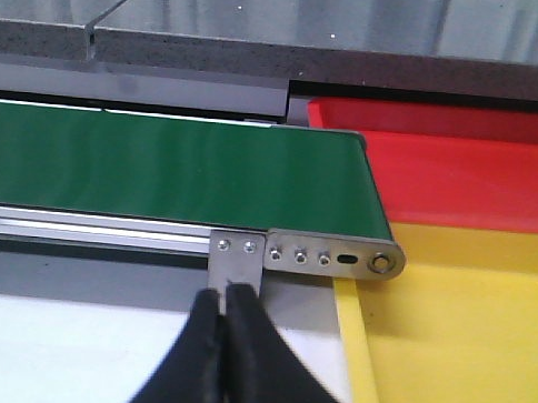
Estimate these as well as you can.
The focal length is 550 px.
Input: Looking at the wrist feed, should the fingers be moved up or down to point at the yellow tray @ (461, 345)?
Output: Down
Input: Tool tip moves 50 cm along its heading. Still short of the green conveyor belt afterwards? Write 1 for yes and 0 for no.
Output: 0
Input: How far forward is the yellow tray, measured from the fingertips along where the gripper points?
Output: Approx. 18.5 cm
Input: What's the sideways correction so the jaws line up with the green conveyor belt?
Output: Left: 1.0 cm
